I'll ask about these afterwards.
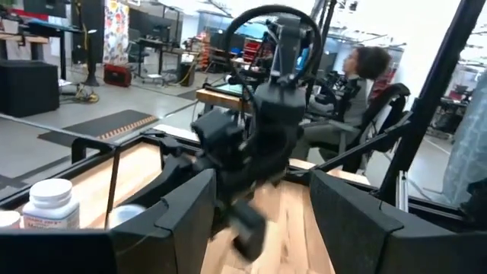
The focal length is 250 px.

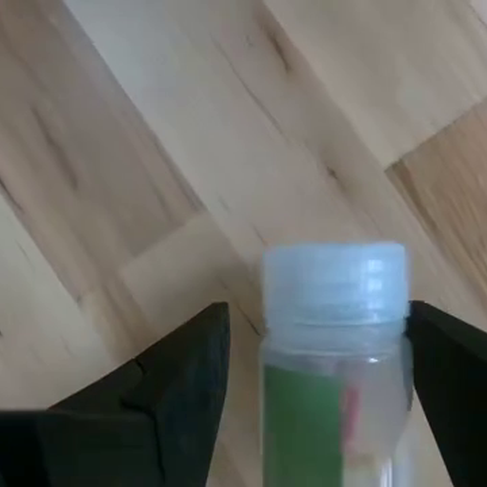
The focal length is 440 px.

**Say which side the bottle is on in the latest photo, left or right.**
right

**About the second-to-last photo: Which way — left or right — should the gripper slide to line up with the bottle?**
left

